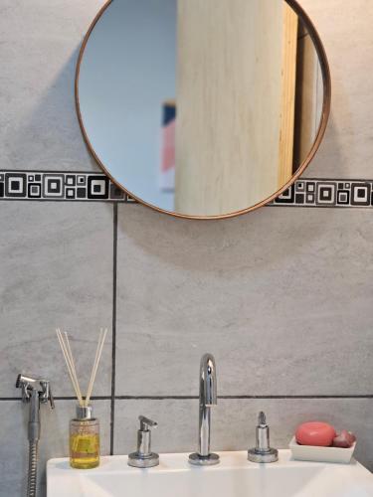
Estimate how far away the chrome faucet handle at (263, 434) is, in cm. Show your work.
Opposite edges: (262, 411), (261, 463)
Physical size ≈ 11.1 cm
Size in pixels = √((262 − 261)² + (463 − 411)²) = 52 px
Focal length ≈ 730 px
Depth = focal length × physical size / size in pixels = 730 × 11.1 / 52 = 155.8 cm
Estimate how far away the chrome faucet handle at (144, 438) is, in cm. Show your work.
Opposite edges: (146, 416), (140, 468)
Physical size ≈ 10.7 cm
Size in pixels = √((146 − 140)² + (468 − 416)²) = 52 px
Depth = focal length × physical size / size in pixels = 730 × 10.7 / 52 = 150.2 cm
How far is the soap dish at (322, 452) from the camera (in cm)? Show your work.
Opposite edges: (289, 447), (353, 453)
Physical size ≈ 13.4 cm
Size in pixels = √((353 − 289)² + (453 − 447)²) = 64 px
Depth = focal length × physical size / size in pixels = 730 × 13.4 / 64 = 152.8 cm
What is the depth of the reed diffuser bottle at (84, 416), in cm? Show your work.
Opposite edges: (99, 333), (98, 465)
Physical size ≈ 26.5 cm
Size in pixels = √((99 − 98)² + (465 − 333)²) = 132 px
Depth = focal length × physical size / size in pixels = 730 × 26.5 / 132 = 146.6 cm
